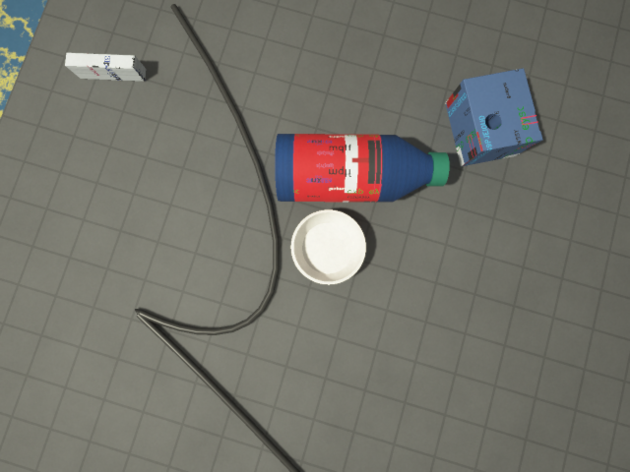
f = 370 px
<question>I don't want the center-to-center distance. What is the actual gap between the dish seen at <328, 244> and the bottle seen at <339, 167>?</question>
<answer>7 mm</answer>
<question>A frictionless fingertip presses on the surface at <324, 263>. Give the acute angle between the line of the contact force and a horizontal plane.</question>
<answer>90°</answer>
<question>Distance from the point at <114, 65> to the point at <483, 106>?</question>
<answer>337 mm</answer>
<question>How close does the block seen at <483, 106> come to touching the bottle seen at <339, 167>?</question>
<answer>26 mm</answer>
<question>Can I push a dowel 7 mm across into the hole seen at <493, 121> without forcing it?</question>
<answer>Yes</answer>
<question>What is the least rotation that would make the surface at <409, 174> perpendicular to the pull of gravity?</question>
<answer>39°</answer>
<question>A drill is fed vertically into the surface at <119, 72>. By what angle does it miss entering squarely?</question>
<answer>89°</answer>
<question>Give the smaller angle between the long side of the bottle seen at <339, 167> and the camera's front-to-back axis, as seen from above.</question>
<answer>90°</answer>
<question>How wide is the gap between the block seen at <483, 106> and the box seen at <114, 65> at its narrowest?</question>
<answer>300 mm</answer>
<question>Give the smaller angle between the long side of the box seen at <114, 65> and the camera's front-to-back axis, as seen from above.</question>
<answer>87°</answer>
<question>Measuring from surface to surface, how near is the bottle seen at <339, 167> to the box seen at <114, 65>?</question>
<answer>153 mm</answer>
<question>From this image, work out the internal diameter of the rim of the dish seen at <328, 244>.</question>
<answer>62 mm</answer>
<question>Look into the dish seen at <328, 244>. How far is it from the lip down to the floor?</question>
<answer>17 mm</answer>
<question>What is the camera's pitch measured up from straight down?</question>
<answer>6°</answer>
